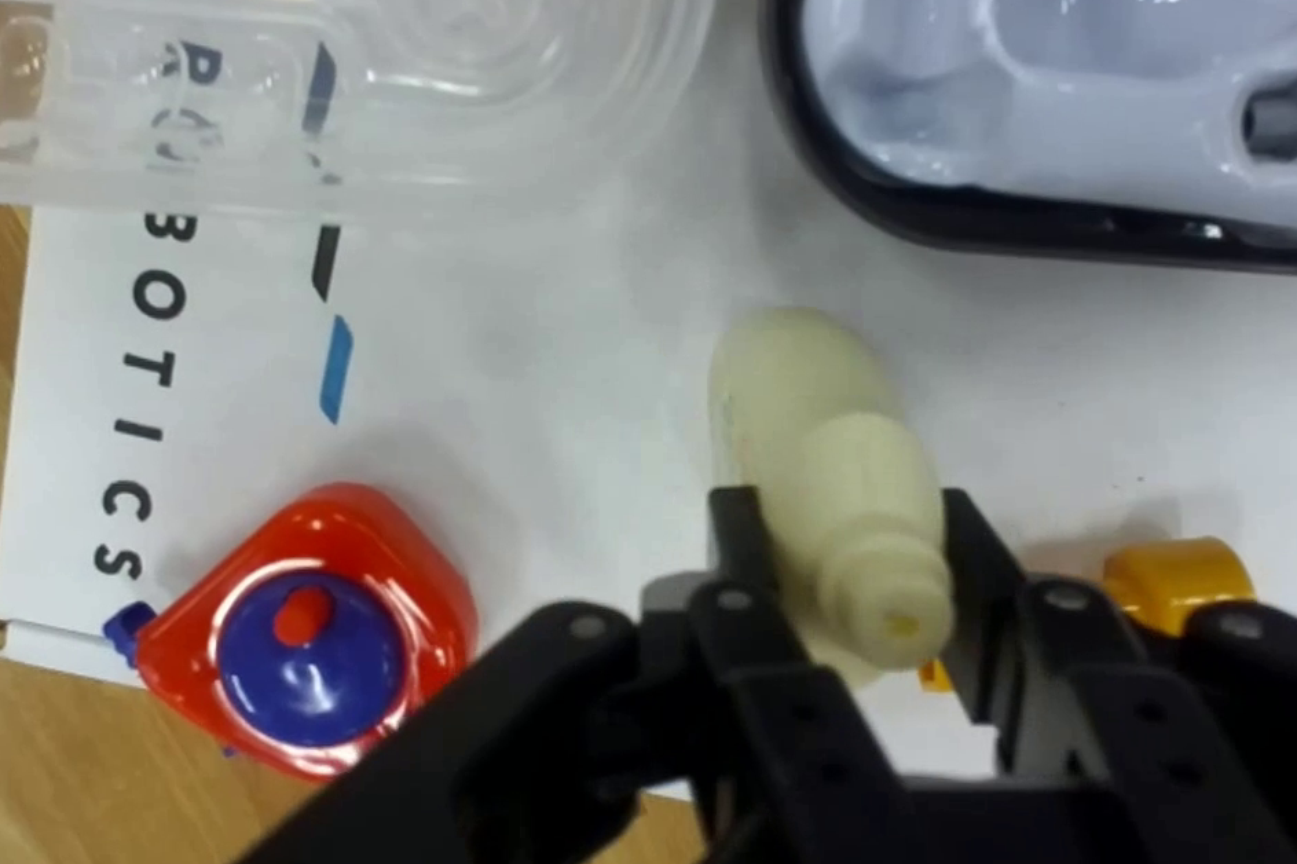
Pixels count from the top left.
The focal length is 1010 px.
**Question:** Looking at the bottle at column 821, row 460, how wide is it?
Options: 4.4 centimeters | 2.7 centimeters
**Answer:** 2.7 centimeters

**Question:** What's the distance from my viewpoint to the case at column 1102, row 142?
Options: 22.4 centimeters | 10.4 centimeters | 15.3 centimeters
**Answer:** 15.3 centimeters

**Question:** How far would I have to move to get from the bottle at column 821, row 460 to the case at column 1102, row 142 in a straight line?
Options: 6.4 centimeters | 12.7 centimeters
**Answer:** 6.4 centimeters

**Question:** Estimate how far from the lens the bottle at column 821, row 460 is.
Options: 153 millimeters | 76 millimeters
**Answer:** 153 millimeters

